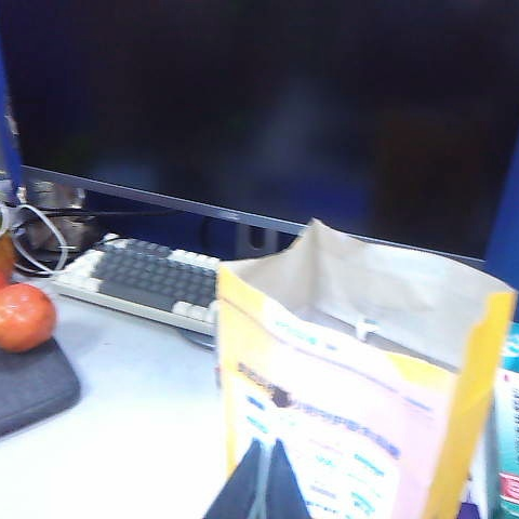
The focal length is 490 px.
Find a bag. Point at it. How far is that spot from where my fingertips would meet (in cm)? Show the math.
Where the fingertips would meet: pixel (266, 449), depth ≈ 9.6 cm
Bag: pixel (360, 346), depth ≈ 23.6 cm
Ahead = object depth − fingertip depth = 23.6 − 9.6 = 14.0 cm
Right of the fingertips ≈ 3.2 cm
Down from the fingertips ≈ 0.5 cm
Distance = √(ahead² + right² + down²) = √(14.0² + 3.2² + 0.5²) = 14.4 cm
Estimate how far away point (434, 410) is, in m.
0.231
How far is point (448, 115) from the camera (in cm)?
49.1
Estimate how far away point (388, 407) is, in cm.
24.7
